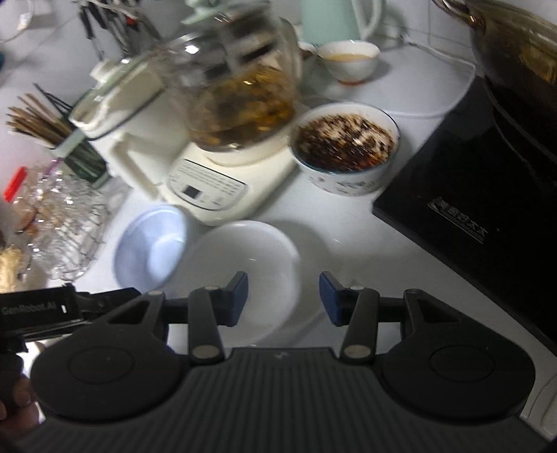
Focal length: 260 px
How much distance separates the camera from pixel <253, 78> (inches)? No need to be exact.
9 inches

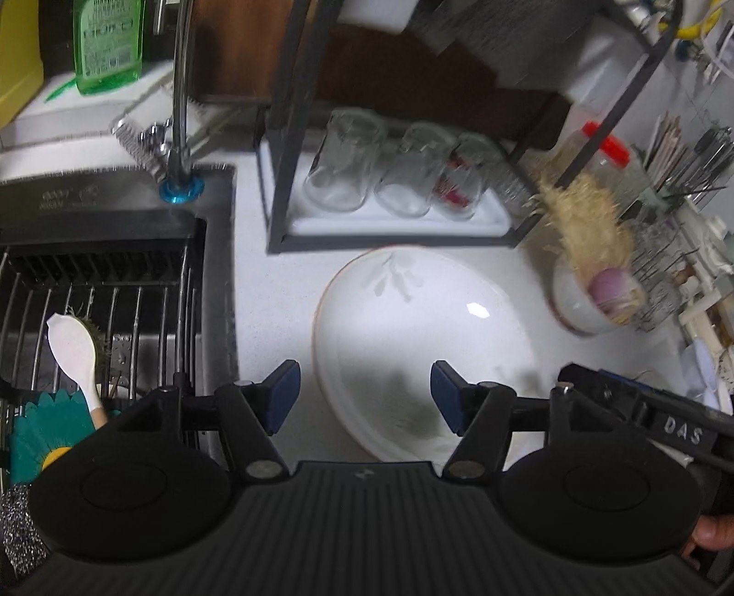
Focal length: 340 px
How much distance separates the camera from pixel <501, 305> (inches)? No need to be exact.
11 inches

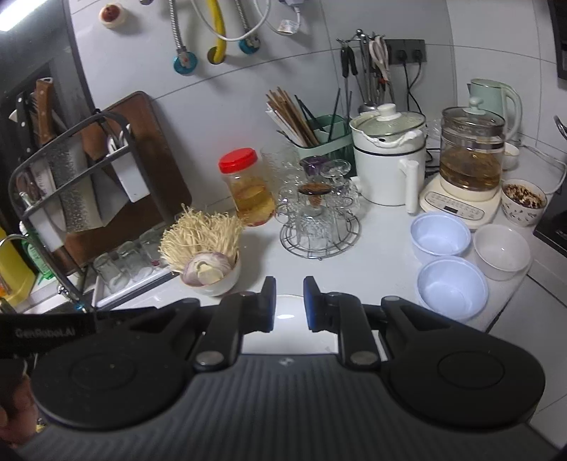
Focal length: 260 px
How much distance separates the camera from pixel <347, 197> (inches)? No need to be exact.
20 inches

